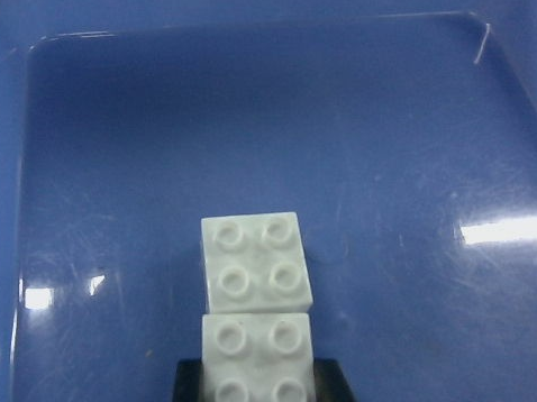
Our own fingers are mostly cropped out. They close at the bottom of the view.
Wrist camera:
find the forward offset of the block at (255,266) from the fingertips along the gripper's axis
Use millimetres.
6 millimetres.
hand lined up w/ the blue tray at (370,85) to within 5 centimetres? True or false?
False.
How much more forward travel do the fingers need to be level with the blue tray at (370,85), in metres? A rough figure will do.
0.08 metres in the pointing direction.
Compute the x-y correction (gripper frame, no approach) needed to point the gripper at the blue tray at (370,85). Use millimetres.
Move 54 millimetres to the right and 104 millimetres up.
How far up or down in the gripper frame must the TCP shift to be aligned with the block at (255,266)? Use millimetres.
The gripper's vertical error to the block at (255,266), expressed in its own frame, is 39 millimetres up.
